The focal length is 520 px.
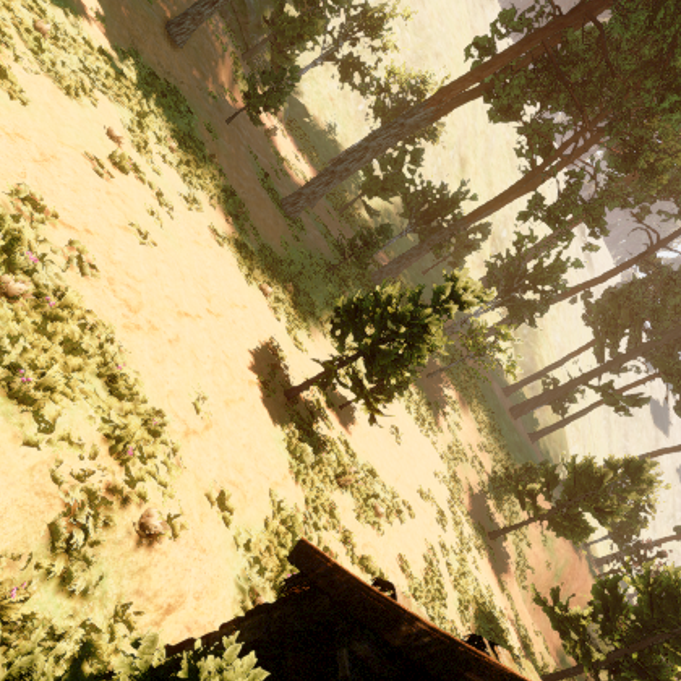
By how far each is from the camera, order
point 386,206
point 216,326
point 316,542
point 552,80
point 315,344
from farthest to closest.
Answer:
point 386,206
point 552,80
point 315,344
point 216,326
point 316,542

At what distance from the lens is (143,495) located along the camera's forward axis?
706 cm

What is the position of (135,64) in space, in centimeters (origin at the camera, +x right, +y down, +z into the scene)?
(-647, -863, 1632)

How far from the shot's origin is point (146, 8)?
18.2 m

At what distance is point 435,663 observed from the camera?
390 centimetres

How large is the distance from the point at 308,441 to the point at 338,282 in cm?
1268

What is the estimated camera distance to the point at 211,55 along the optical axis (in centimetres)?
2250

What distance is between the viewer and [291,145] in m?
32.4

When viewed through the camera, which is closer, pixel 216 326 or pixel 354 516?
pixel 216 326

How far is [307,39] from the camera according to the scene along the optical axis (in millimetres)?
28096

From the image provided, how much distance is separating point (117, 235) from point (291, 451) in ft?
21.2

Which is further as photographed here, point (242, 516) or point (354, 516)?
point (354, 516)

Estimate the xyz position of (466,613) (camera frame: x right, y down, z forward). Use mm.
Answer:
(4237, 9326, 17513)

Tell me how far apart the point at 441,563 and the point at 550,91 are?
21.3 metres

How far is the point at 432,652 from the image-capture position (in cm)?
398

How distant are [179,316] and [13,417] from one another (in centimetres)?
524

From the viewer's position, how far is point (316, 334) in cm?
2188

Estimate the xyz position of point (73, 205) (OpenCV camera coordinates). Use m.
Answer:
(-5.00, -2.51, 9.57)

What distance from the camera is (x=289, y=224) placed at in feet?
78.1

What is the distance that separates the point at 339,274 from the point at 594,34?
1628 cm

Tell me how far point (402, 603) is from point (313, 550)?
1.17m

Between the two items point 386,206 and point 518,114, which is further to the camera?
point 386,206

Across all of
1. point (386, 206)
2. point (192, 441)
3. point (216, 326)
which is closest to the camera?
point (192, 441)
